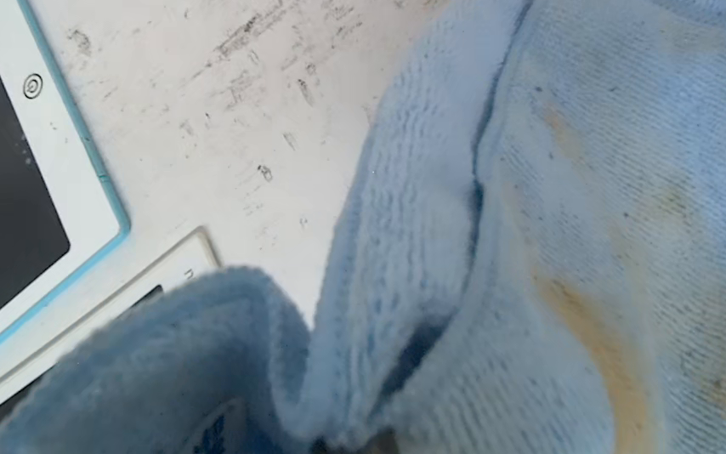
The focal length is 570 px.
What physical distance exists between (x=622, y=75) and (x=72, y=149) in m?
0.252

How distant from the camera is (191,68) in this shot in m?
0.270

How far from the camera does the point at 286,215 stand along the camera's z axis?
25.5 centimetres

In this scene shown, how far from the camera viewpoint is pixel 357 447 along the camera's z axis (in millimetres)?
92

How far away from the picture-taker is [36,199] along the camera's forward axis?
0.933ft

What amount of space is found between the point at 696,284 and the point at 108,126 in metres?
0.258

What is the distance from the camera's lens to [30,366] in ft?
0.915

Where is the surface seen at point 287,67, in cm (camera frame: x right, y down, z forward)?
(-3.5, -7.0, 25.8)

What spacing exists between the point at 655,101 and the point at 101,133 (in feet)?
0.811

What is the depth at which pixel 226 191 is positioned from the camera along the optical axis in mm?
262

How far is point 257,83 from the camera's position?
262 mm

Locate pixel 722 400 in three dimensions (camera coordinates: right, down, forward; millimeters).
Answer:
(108, 47, 188)

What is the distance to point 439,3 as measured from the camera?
0.797ft

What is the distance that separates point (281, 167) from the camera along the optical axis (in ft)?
0.842

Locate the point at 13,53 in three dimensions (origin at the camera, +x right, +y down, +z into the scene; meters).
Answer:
(-0.192, -0.089, 0.295)
